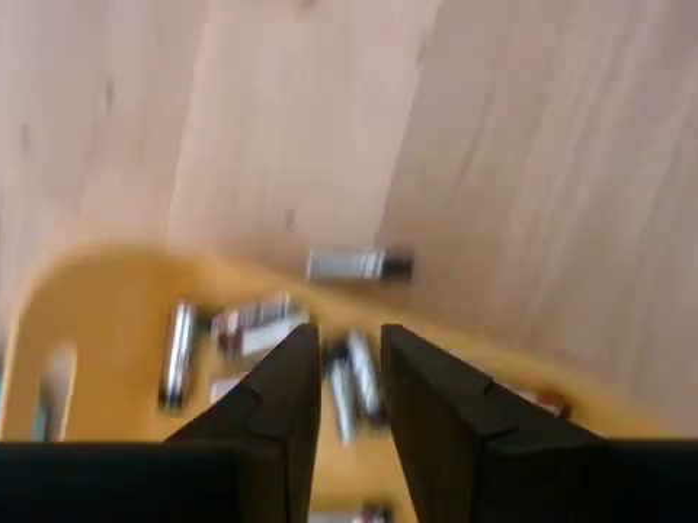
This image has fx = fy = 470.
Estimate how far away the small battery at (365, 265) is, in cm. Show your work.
Real size: about 4.5 cm
Endpoints: (307, 265), (413, 265)
Size in pixels = 413 - 307 = 106 px
Depth = focal length * real size / size in pixels = 470 * 4.5 / 106 = 20.0 cm
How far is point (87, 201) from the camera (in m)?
0.23
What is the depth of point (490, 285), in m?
0.19
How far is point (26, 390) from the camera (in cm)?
16.6
